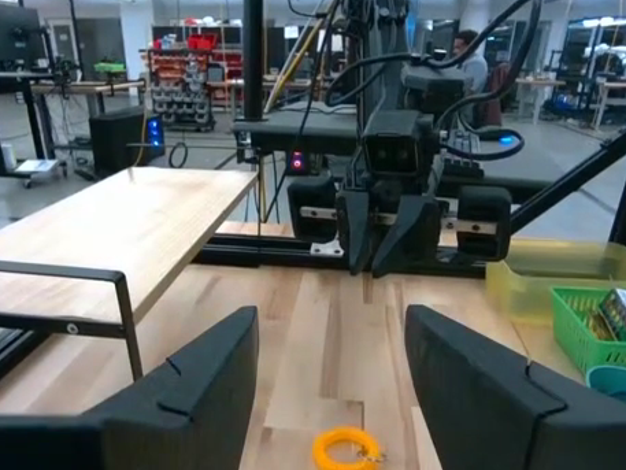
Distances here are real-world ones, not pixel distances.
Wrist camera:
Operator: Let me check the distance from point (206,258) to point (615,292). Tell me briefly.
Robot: Estimated: 20.8 inches.
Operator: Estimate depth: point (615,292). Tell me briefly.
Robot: It's about 18.7 inches away.
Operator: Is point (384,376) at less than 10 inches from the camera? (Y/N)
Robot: N.
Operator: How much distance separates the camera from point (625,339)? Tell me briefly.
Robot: Approximately 17.4 inches.
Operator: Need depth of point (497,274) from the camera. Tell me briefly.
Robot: Its depth is about 22.9 inches.
